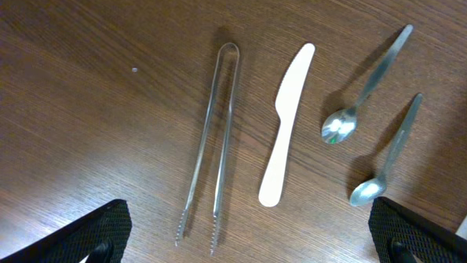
To swap the large metal spoon at (341, 122) and the thin metal utensil at (229, 45), which way should someone at the camera slide the thin metal utensil at (229, 45), right or left?
=> right
Moving a pointer leftward across the image, is the large metal spoon at (341, 122) reached after the thin metal utensil at (229, 45)?
=> no
